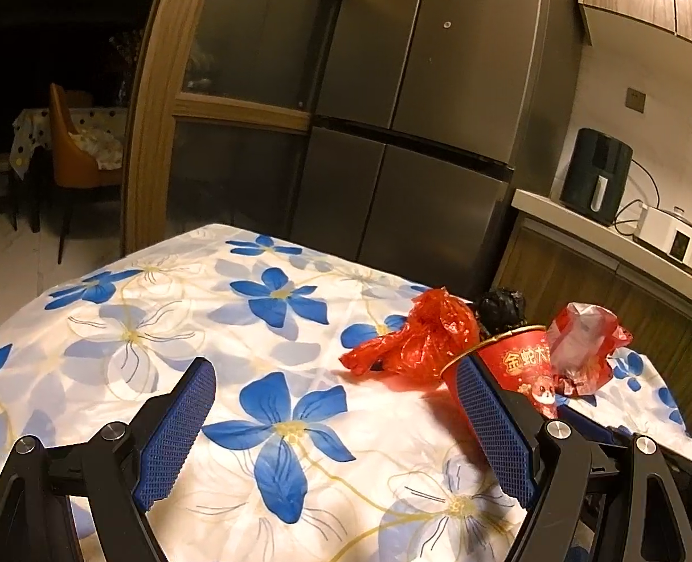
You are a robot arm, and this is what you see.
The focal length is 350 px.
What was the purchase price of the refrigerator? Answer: The photo cannot show this.
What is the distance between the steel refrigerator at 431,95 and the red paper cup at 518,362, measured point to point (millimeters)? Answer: 819
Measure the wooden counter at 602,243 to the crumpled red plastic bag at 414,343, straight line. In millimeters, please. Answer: 744
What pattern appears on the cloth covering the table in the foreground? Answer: A floral pattern
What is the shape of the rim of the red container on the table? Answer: Round
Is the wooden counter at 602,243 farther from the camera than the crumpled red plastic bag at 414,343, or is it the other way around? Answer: wooden counter
